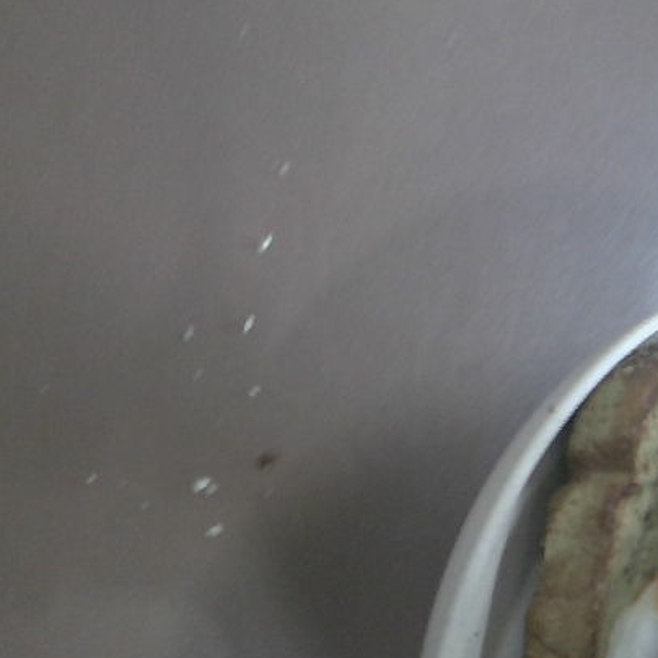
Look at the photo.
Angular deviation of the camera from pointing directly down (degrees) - 20 degrees
